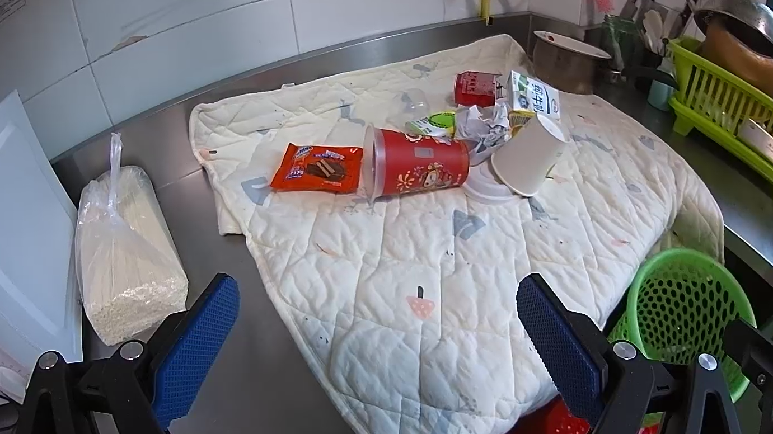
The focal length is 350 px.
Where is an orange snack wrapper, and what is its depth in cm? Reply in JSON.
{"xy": [315, 168], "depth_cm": 42.5}
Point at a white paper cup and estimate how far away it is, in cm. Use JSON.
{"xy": [529, 156], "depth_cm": 36.7}
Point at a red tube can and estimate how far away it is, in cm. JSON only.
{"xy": [417, 167], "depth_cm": 37.4}
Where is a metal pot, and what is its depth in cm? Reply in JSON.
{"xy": [566, 58], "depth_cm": 59.9}
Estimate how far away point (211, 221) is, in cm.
40.7
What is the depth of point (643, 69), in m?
0.53
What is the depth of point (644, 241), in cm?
32.4
